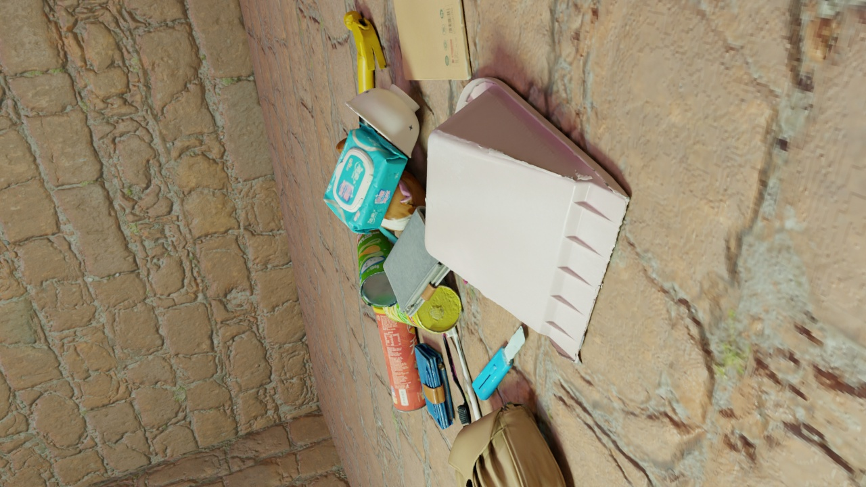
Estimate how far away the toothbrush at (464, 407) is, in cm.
96.8
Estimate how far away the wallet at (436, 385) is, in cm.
110.4
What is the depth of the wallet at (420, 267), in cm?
86.7
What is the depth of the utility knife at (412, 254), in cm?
96.8
